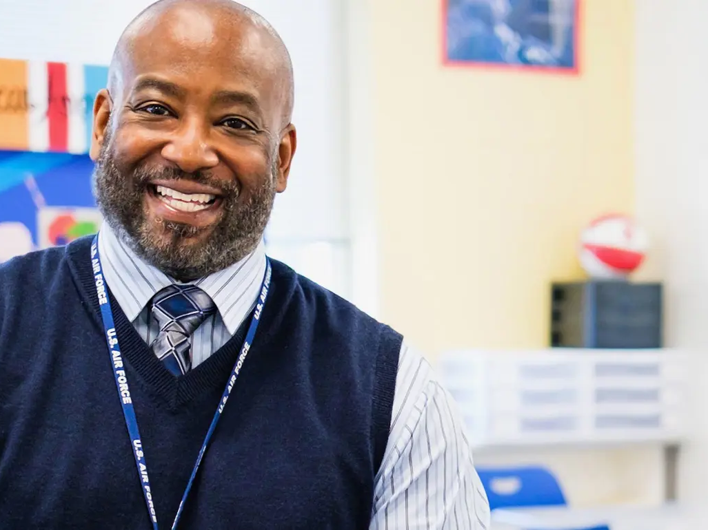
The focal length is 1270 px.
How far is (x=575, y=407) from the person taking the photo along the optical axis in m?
4.22

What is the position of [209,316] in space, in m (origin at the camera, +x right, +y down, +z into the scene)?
(-0.16, 0.06, 1.39)

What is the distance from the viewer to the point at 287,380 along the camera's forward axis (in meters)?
1.37

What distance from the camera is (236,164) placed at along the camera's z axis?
51.9 inches

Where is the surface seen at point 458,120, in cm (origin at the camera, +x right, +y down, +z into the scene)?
(35, -49, 426)

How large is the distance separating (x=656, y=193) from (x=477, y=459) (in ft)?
3.68

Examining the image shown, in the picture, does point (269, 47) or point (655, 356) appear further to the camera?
point (655, 356)

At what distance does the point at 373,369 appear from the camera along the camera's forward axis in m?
1.41

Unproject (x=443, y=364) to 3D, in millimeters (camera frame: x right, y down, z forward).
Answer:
(300, 334, 4241)

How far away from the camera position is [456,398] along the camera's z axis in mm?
4187

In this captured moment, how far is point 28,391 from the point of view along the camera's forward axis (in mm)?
1263

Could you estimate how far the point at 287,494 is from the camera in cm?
130

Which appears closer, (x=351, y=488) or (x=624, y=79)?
(x=351, y=488)

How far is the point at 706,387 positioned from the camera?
4235 mm

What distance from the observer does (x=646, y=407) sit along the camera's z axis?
4283 mm

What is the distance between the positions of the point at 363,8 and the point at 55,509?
126 inches

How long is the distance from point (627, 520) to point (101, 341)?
2177 mm

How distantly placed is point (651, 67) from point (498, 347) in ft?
3.70

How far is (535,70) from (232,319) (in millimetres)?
3157
